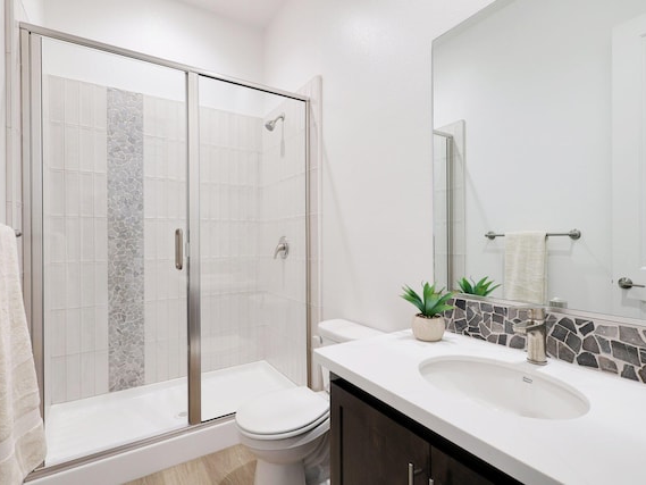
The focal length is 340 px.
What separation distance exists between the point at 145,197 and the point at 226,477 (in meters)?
1.61

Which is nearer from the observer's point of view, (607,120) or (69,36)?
(607,120)

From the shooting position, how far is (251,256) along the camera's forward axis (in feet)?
7.56

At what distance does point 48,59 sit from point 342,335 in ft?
6.12

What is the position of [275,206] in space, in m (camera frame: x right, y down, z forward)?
(-0.32, -0.24, 2.31)

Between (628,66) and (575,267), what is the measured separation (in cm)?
52

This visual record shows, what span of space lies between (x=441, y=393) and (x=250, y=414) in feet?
3.24

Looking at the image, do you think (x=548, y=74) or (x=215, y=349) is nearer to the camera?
(x=548, y=74)

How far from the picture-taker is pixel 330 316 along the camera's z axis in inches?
81.9

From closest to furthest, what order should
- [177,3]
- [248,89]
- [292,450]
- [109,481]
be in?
[292,450] < [109,481] < [248,89] < [177,3]

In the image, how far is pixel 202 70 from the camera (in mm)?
1896

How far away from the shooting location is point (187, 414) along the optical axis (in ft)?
6.22

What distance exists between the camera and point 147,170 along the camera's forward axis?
2.11 metres

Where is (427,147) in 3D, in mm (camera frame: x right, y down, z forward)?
(428, -389, 1391)

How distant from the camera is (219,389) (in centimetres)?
211

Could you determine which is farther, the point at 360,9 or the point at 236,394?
the point at 236,394

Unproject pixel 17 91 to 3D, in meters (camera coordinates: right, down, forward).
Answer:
(-1.30, -0.64, 1.50)

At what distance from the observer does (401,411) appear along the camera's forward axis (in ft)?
2.52

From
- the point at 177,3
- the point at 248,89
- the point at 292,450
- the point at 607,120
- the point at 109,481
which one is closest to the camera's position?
the point at 607,120

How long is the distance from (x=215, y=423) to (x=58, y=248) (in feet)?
4.08

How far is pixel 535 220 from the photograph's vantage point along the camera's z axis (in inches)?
41.0

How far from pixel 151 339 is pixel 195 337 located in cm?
50

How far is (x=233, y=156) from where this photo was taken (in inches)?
87.3
